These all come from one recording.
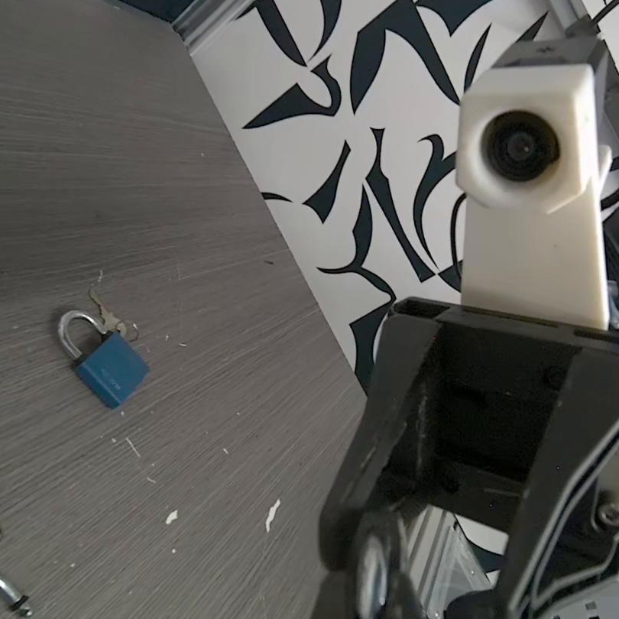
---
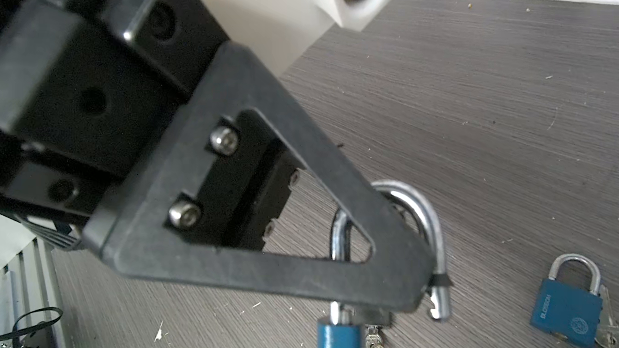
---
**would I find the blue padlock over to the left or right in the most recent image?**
right

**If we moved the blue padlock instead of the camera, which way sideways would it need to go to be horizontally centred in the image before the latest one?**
right

